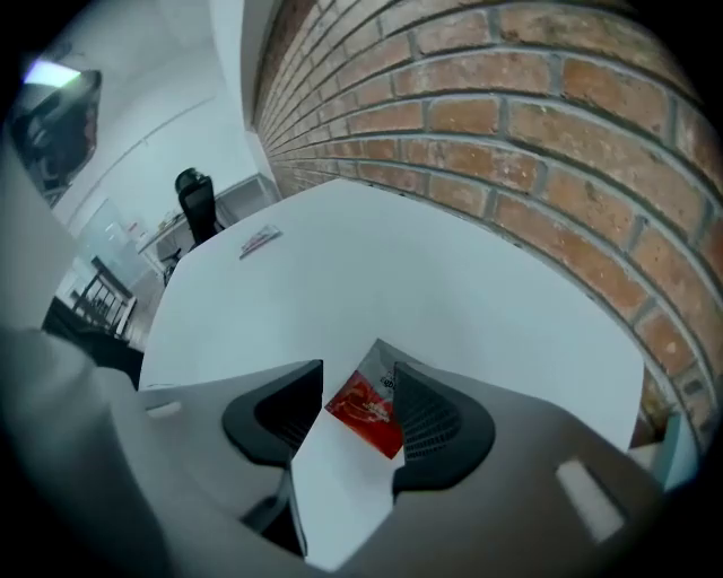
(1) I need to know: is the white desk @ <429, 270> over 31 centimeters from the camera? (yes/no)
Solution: No
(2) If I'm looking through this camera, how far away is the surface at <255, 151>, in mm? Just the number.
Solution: 1690
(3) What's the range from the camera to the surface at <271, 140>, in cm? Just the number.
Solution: 104.6
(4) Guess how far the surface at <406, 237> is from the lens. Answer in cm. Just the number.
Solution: 22.2
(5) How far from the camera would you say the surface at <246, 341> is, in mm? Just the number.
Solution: 154
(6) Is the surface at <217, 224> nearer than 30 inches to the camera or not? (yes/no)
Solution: No
